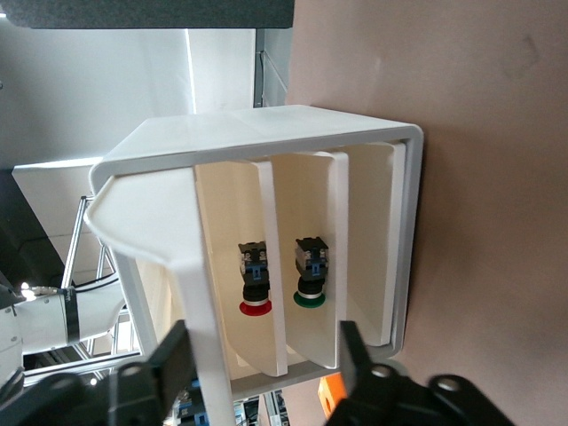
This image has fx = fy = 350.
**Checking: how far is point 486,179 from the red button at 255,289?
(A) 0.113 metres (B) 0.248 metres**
B

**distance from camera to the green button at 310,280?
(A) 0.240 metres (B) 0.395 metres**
B

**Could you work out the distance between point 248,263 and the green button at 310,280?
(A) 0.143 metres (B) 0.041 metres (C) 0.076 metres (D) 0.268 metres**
C

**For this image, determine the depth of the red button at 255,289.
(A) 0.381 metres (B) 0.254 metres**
A

